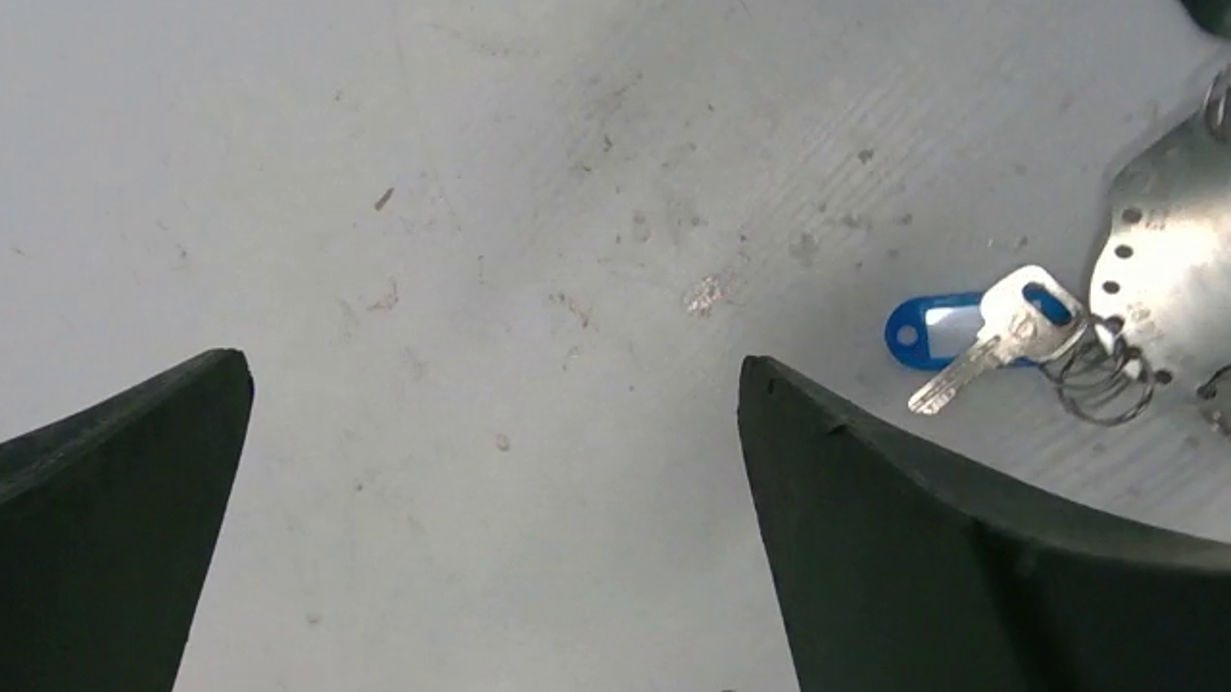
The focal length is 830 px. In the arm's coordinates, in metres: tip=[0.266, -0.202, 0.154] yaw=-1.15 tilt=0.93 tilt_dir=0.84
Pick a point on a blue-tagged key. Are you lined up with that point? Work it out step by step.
Blue-tagged key: pixel (934, 325)
Where the gripper would land if lowered straight down: (720, 300)
Offset right in the image ≈ 0.066 m
Offset up in the image ≈ -0.004 m
Image right, in the arm's axes = (cos(yaw), sin(yaw)) = (cos(-1.15), sin(-1.15)) = (0.408, -0.913)
Image up, in the arm's axes = (-sin(yaw), cos(yaw)) = (0.913, 0.408)
Move = offset right * image right + offset up * image up = 0.066 * (0.408, -0.913) + (-0.004) * (0.913, 0.408) = (0.023, -0.062) m
Target = tip + move = (0.266, -0.202) + (0.023, -0.062) = (0.289, -0.264) m
Length of the move = sqrt(0.023^2 + (-0.062)^2) = 0.066 m
Lined up (within 0.02 m)? 0.066 >= 0.02, so no
